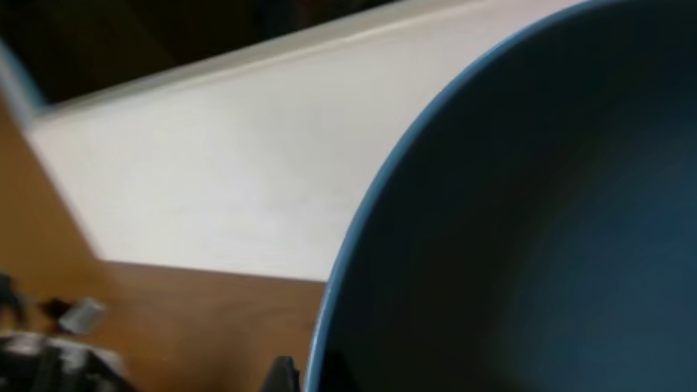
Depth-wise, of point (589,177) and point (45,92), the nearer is point (589,177).
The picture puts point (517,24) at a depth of 473 millimetres.
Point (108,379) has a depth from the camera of 442 millimetres.
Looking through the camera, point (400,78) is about 553 millimetres away.
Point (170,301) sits 874 millimetres from the camera.
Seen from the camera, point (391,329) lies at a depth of 126 millimetres.
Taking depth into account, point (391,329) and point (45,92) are 1193 millimetres apart.
